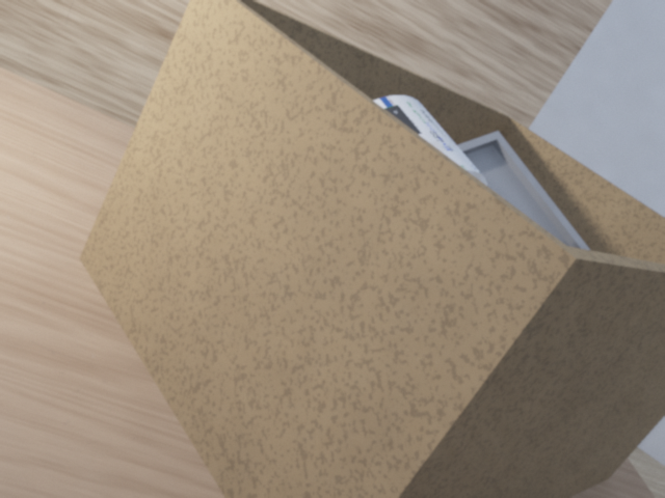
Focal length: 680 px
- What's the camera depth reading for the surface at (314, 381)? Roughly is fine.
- 34 centimeters
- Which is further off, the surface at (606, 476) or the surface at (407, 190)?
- The surface at (606, 476)
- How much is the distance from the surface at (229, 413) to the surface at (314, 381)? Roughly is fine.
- 7 centimeters
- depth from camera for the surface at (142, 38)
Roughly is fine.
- 102 centimeters
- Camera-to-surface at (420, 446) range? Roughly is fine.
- 29 centimeters
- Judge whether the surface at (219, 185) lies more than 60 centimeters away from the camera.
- No
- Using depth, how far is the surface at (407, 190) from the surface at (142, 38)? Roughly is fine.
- 83 centimeters
